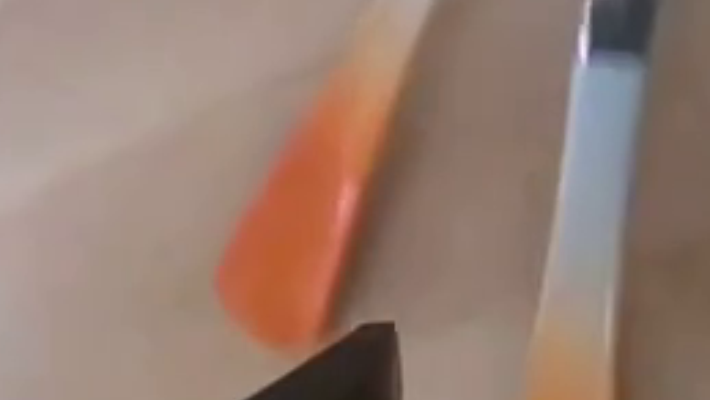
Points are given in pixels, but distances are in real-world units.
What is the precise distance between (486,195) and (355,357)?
0.054 metres

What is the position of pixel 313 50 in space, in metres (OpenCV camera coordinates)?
(-0.006, -0.024, 0.144)

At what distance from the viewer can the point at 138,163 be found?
167 millimetres

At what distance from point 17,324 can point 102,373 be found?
21 millimetres

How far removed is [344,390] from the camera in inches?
3.19

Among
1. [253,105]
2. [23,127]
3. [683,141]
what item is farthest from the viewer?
[23,127]

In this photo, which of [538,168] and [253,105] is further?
[253,105]

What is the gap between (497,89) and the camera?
131mm

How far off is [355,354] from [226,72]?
0.076m

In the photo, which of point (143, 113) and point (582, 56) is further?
point (143, 113)

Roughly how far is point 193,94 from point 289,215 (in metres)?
0.027

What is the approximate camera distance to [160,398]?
179mm

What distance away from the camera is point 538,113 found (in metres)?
0.129

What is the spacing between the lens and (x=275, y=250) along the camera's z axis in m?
0.155

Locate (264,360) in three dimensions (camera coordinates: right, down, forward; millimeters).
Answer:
(-15, 29, 166)

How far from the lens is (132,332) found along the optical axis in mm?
178

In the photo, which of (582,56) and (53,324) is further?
(53,324)

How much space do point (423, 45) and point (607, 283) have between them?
4.6 cm

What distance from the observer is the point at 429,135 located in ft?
0.452

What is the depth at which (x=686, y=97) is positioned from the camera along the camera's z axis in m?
0.118

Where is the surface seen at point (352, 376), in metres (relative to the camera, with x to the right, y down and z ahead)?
(0.000, 0.017, 0.084)

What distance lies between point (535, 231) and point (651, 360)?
27 millimetres

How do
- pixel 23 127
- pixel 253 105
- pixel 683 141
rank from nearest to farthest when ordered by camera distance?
pixel 683 141
pixel 253 105
pixel 23 127
